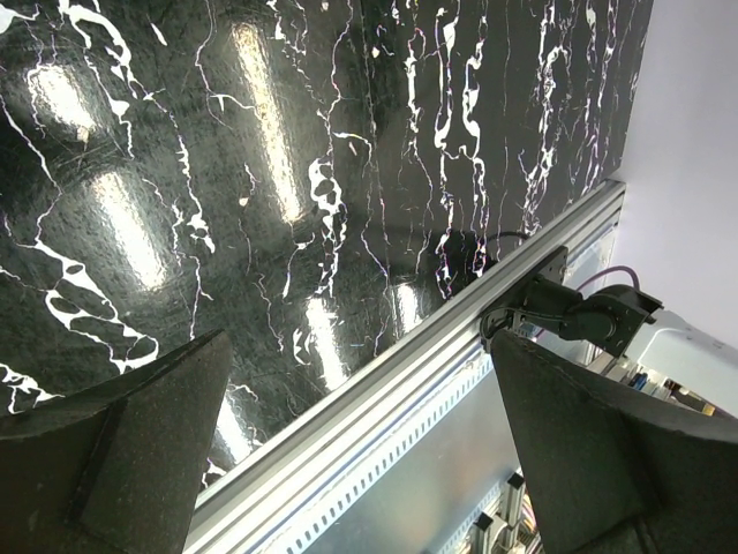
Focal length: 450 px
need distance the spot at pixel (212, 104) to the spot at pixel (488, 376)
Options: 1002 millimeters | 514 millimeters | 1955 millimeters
514 millimeters
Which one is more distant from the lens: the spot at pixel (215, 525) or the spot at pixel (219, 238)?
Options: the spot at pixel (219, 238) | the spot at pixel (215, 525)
the spot at pixel (215, 525)
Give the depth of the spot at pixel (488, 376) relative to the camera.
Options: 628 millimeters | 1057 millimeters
628 millimeters
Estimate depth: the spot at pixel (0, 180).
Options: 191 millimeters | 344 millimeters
191 millimeters
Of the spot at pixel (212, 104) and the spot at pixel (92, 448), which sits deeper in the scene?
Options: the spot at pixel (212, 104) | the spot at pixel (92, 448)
the spot at pixel (212, 104)
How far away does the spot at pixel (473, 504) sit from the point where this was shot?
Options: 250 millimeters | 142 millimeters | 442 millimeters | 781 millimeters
781 millimeters
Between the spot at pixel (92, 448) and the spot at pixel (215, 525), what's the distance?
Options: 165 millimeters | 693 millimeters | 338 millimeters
338 millimeters
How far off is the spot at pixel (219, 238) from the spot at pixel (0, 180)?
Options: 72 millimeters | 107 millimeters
107 millimeters
